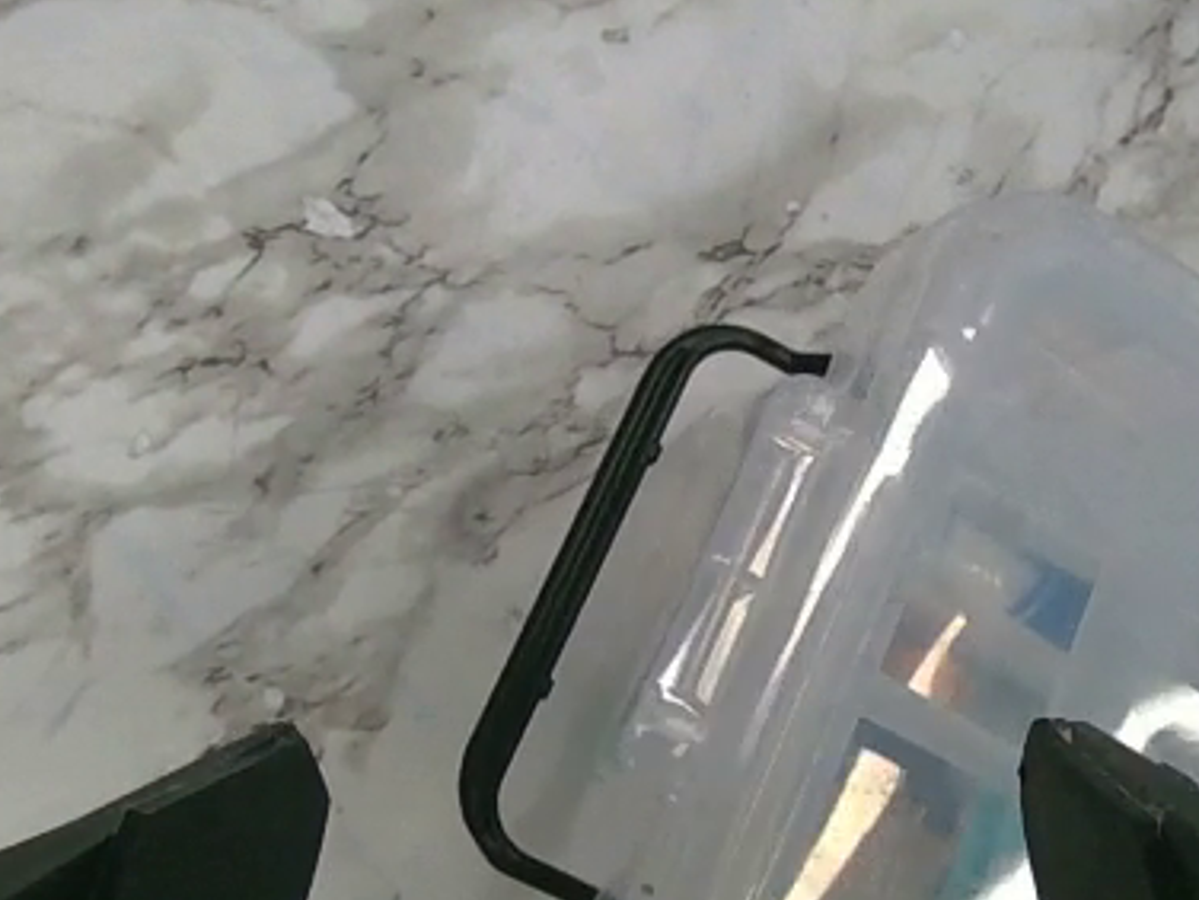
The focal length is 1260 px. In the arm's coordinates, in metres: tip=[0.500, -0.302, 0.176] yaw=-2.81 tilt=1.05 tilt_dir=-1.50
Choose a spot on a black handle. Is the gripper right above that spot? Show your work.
Black handle: pixel (521, 687)
Going straight down, the gripper lands at: (518, 750)
Offset right in the image ≈ 0.001 m
Offset up in the image ≈ 0.011 m
Image right, in the arm's axes = (cos(yaw), sin(yaw)) = (cos(-2.81), sin(-2.81)) = (-0.946, -0.326)
Image up, in the arm's axes = (-sin(yaw), cos(yaw)) = (0.326, -0.946)
Move = offset right × image right + offset up × image up = 0.001 × (-0.946, -0.326) + 0.011 × (0.326, -0.946) = (0.003, -0.011) m
Goal = tip + move = (0.500, -0.302) + (0.003, -0.011) = (0.503, -0.313) m
Length of the move = √(0.003² + (-0.011)²) = 0.011 m
Lined up (within 0.02 m)? 0.011 < 0.02, so yes
